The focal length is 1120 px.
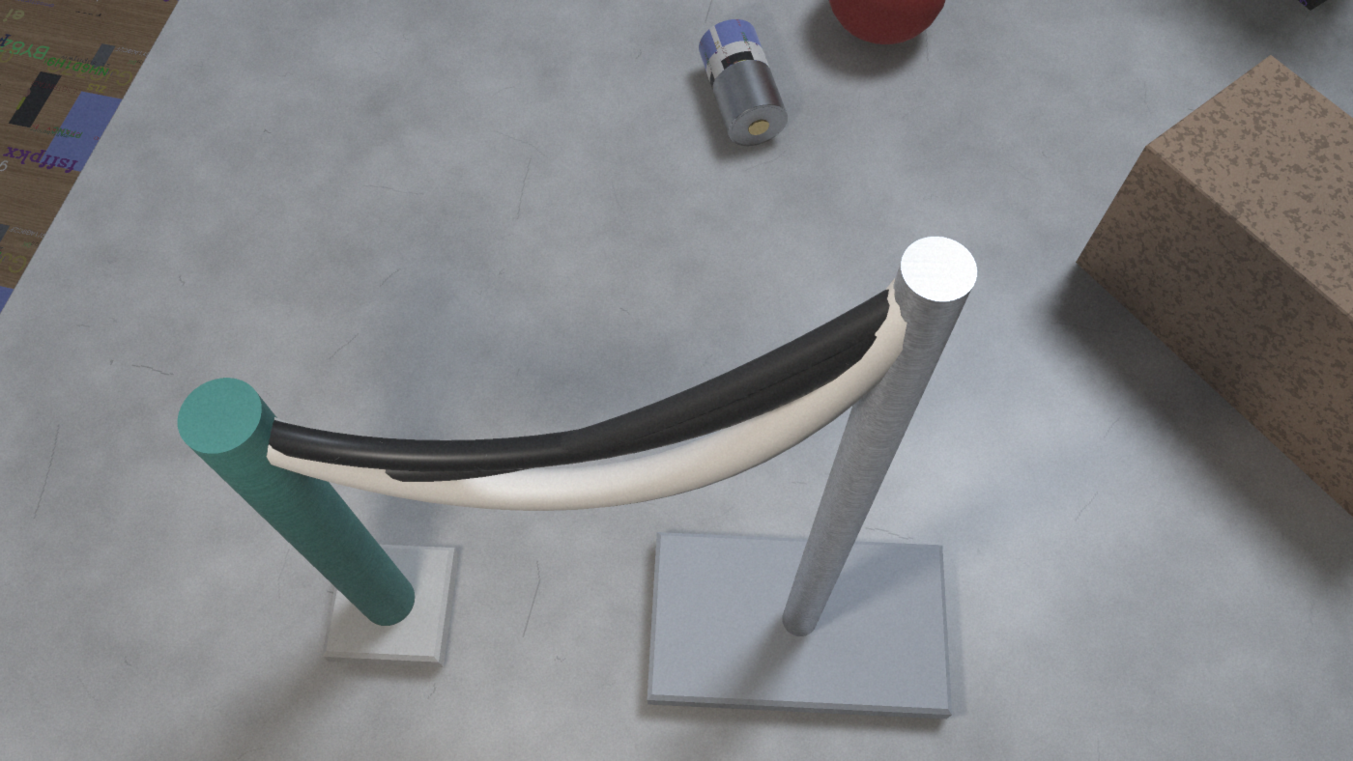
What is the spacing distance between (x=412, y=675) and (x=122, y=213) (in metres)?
0.299

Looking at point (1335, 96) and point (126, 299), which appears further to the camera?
point (1335, 96)

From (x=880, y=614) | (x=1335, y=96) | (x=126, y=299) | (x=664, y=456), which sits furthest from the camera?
(x=1335, y=96)

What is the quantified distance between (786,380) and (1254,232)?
30.3cm

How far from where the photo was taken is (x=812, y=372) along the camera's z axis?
0.849ft

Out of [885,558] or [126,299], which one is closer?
[885,558]

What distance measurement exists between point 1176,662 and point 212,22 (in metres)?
0.610

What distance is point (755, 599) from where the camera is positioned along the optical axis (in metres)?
0.485

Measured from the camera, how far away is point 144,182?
1.969 ft

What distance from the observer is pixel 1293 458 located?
525 mm

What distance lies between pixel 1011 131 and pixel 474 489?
1.318 feet

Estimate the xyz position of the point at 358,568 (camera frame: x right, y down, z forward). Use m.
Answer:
(-0.117, 0.069, 0.413)

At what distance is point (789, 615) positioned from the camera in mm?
461

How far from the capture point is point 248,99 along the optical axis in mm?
624

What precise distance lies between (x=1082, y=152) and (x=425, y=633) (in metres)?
0.421

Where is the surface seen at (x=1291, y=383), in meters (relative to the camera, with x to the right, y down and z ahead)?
(0.274, 0.002, 0.499)

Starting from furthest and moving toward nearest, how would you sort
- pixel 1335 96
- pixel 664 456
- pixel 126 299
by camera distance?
pixel 1335 96 > pixel 126 299 > pixel 664 456

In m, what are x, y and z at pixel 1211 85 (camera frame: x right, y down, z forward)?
(0.299, -0.165, 0.626)

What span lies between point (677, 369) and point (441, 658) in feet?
0.576

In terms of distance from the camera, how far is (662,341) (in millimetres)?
557

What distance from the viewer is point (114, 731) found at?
47.6cm

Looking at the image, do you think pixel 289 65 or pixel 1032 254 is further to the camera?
pixel 289 65

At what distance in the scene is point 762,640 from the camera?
477 mm
